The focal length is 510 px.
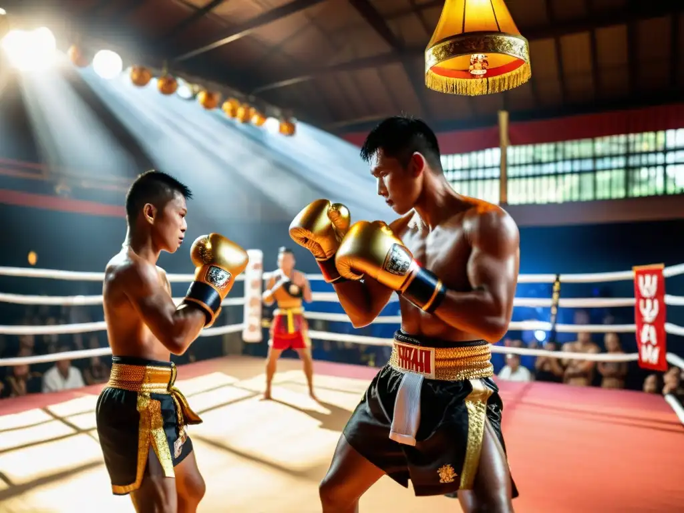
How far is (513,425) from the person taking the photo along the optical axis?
11.7 ft

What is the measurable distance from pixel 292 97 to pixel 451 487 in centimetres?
767

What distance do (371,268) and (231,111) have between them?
19.4 feet

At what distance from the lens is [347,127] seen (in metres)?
8.65

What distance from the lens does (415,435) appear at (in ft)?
4.46

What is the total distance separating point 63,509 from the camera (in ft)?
7.31

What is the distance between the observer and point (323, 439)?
3248mm

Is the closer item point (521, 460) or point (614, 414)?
point (521, 460)

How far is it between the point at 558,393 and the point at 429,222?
3.68m

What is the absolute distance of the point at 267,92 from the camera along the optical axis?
791 cm

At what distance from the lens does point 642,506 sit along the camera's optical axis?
2.30m

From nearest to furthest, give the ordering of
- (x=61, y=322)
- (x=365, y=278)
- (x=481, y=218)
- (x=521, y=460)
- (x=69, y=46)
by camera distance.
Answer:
(x=481, y=218), (x=365, y=278), (x=521, y=460), (x=69, y=46), (x=61, y=322)

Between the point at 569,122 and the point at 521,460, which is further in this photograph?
the point at 569,122

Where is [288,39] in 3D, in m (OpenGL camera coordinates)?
(-0.71, 2.92, -6.82)

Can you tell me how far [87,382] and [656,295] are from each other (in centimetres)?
577

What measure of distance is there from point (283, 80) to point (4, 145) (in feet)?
14.5

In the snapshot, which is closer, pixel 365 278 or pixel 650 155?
pixel 365 278

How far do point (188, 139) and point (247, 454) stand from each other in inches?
331

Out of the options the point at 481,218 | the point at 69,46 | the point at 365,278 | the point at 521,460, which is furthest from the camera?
the point at 69,46

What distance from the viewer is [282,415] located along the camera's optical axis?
12.4 feet

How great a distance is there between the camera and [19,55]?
520cm

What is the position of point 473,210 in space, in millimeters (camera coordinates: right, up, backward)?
(376, 133, -1452)

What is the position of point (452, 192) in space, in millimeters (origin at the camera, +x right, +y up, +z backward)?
(345, 201, -1583)
